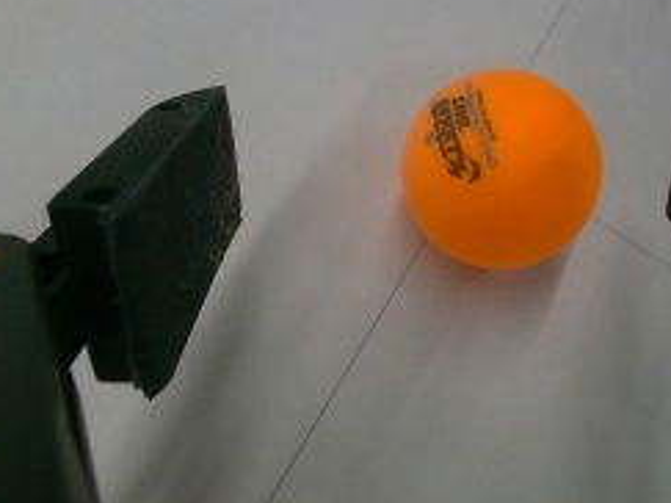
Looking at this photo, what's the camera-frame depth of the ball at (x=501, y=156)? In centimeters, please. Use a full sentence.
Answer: Relative to the camera, the ball at (x=501, y=156) sits at a depth of 10.5 cm.
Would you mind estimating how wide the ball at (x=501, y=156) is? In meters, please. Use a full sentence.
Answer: Edge to edge, the ball at (x=501, y=156) spans 0.038 m.
